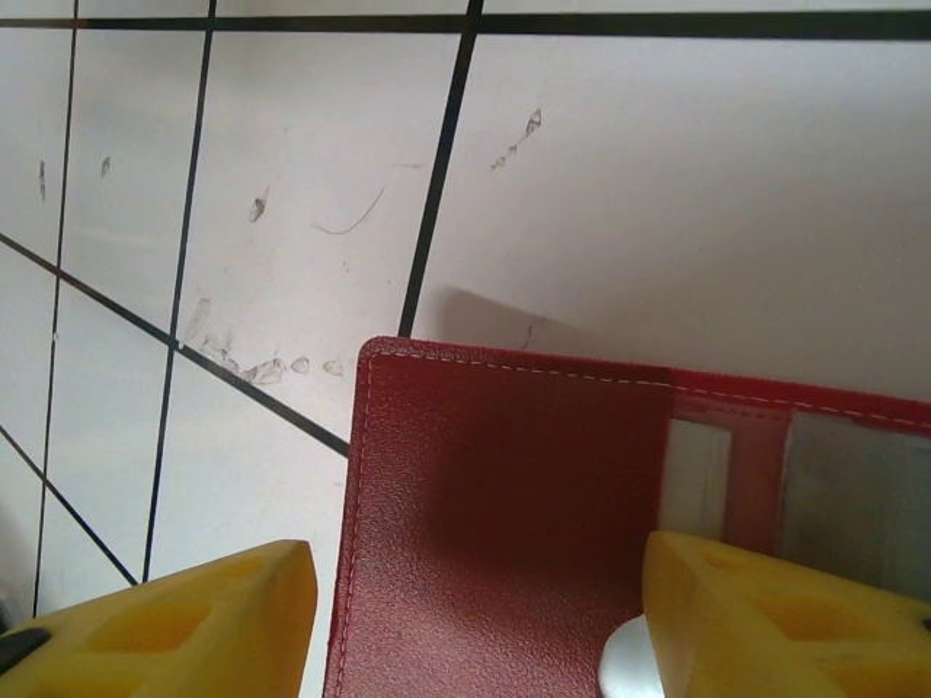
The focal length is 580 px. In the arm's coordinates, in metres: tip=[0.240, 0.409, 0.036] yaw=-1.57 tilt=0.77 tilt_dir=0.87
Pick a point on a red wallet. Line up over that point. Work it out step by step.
Red wallet: pixel (502, 487)
Where the gripper would land: (505, 553)
Error right in the image ~ -0.001 m
Error up in the image ~ 0.012 m
Image right, in the arm's axes = (cos(yaw), sin(yaw)) = (cos(-1.57), sin(-1.57)) = (0.001, -1.000)
Image up, in the arm's axes = (-sin(yaw), cos(yaw)) = (1.000, 0.001)
Move = error right * image right + error up * image up = -0.001 * (0.001, -1.000) + 0.012 * (1.000, 0.001) = (0.012, 0.001) m
Goal = tip + move = (0.240, 0.409) + (0.012, 0.001) = (0.252, 0.410) m
Distance to move = sqrt(0.012**2 + 0.001**2) = 0.012 m
Lined up to begin with (within 0.02 m)? 0.012 < 0.02, so yes
